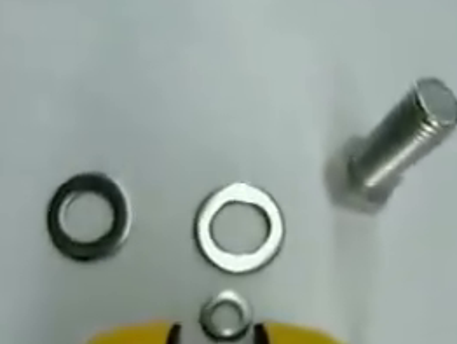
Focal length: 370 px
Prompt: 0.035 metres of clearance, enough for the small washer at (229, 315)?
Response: yes

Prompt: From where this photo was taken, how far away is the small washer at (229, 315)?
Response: 0.129 metres

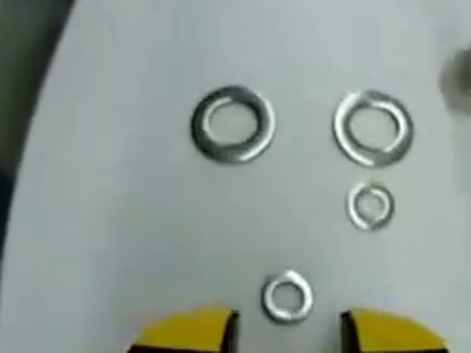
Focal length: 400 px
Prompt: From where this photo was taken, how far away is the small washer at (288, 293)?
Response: 0.138 metres

